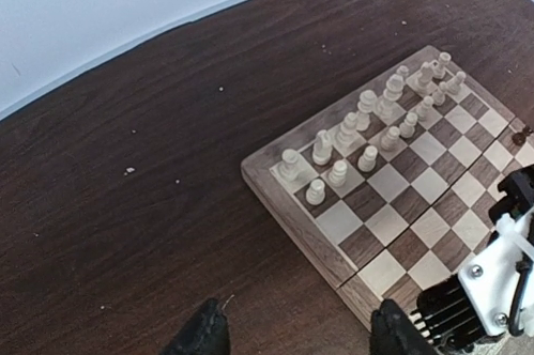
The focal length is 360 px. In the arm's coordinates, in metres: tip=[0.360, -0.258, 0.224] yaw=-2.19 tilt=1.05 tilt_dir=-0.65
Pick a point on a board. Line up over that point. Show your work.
Board: at (390, 234)
Going straight down, the gripper lands at: (288, 343)
Offset right in the image ≈ 0.086 m
Offset up in the image ≈ 0.090 m
Image right, in the arm's axes = (cos(yaw), sin(yaw)) = (cos(-2.19), sin(-2.19)) = (-0.580, -0.814)
Image up, in the arm's axes = (-sin(yaw), cos(yaw)) = (0.814, -0.580)
Move = offset right × image right + offset up × image up = 0.086 × (-0.580, -0.814) + 0.090 × (0.814, -0.580) = (0.023, -0.122) m
Goal = tip + move = (0.360, -0.258) + (0.023, -0.122) = (0.383, -0.380) m
Distance to move = √(0.023² + (-0.122)²) = 0.124 m
Lined up already (within 0.02 m)? 0.124 ≥ 0.02, so no
